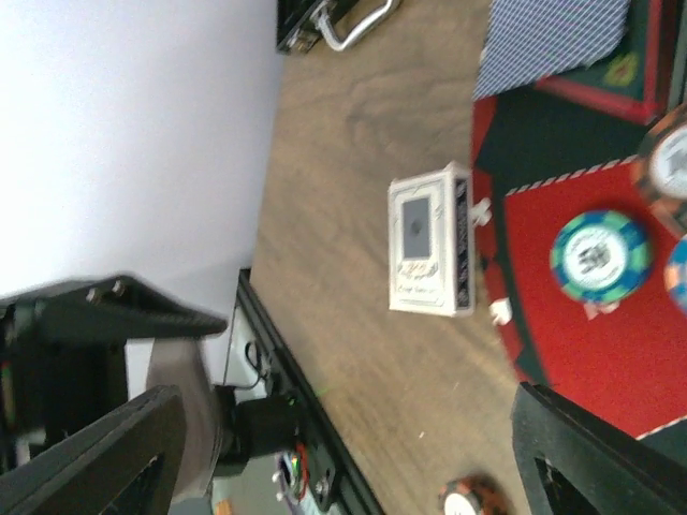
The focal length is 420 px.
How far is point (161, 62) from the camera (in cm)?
52.9
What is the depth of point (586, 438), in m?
0.067
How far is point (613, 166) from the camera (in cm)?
18.6
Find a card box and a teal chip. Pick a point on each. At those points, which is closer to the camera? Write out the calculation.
Card box: at (429, 238), depth ≈ 26.7 cm
Teal chip: at (601, 254), depth ≈ 18.0 cm
Comparison: 18.0 < 26.7
Closer to the camera: teal chip
